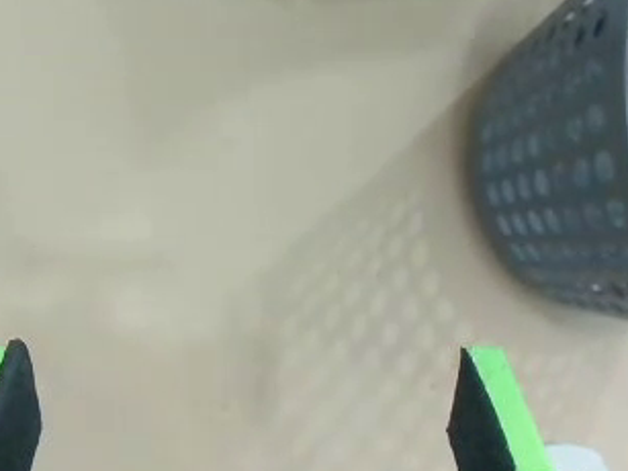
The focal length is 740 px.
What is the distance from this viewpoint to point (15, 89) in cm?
41.0

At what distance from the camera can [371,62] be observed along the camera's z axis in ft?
1.580

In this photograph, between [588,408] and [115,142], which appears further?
[588,408]

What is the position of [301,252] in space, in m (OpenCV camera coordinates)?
(-0.007, 0.011, 0.458)

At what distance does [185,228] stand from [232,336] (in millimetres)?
71

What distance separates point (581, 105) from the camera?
0.348 metres

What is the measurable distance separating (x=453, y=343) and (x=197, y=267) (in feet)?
0.579

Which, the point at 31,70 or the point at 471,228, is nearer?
the point at 31,70

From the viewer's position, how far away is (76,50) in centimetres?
42.2

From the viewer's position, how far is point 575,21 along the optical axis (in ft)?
1.200

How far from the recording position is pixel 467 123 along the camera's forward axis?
19.69 inches

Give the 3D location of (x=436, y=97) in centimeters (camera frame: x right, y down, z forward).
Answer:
(8.4, -9.3, 49.5)

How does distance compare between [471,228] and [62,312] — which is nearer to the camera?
[62,312]

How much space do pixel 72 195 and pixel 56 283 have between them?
0.172 feet

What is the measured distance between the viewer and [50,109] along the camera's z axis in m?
0.415

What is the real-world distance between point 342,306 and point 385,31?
0.607 feet

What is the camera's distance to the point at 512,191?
0.439 meters

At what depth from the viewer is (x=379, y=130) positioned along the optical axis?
1.575 feet

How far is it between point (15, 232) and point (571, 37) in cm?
32.8

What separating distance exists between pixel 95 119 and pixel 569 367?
0.367 metres

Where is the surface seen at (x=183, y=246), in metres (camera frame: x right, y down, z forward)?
(-0.077, 0.007, 0.435)
